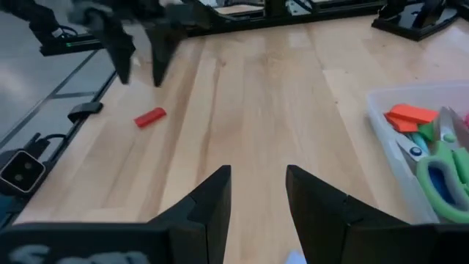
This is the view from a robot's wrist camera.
Seen from the wrist camera, the scissors is offset from the fingertips by 180 millimeters to the right.
The distance between the lens and the red eraser at pixel (143, 120) is 379 millimeters.
The lateral shift required before the jaws line up with the red eraser at pixel (143, 120) is 157 millimeters to the left.
